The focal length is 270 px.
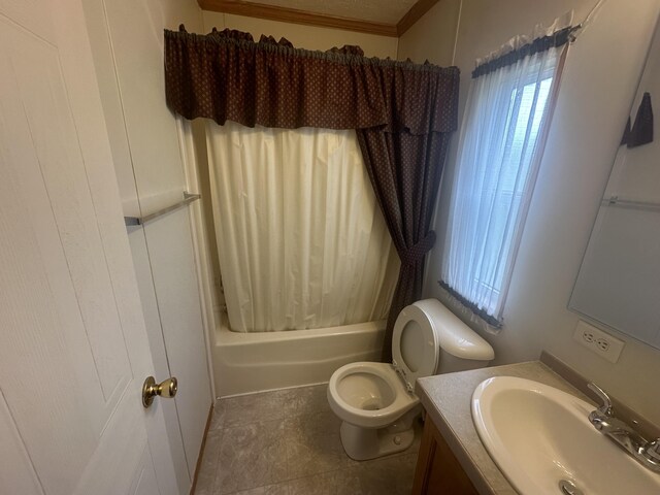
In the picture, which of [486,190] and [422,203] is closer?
[486,190]

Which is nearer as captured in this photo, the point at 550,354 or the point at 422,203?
the point at 550,354

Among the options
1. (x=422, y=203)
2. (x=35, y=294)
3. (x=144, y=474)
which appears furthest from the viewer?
(x=422, y=203)

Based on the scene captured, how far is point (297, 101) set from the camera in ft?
4.65

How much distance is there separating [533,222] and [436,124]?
761mm

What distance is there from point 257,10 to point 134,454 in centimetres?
225

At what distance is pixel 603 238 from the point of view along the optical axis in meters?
0.88

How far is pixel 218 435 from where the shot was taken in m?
1.63

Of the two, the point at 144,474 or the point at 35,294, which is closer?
the point at 35,294

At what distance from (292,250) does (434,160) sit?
40.1 inches

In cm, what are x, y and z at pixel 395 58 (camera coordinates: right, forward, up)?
(49, 206, 142)

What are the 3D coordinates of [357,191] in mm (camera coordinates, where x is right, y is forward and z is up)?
(169, 1697, 348)

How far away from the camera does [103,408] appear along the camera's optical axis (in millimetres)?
479

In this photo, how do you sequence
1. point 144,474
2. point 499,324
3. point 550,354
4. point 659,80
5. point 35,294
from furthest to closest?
point 499,324
point 550,354
point 659,80
point 144,474
point 35,294

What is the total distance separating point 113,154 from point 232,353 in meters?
1.41

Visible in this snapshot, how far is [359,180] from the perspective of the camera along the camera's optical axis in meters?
1.68

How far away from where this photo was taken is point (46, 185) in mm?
377

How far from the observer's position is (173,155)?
124cm

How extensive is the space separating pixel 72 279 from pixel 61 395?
16 centimetres

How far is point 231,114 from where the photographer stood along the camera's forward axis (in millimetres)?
1348

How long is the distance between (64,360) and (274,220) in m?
1.30

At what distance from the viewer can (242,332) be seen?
73.5 inches

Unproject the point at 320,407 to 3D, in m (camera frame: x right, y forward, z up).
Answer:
(-0.07, 1.83, -1.07)
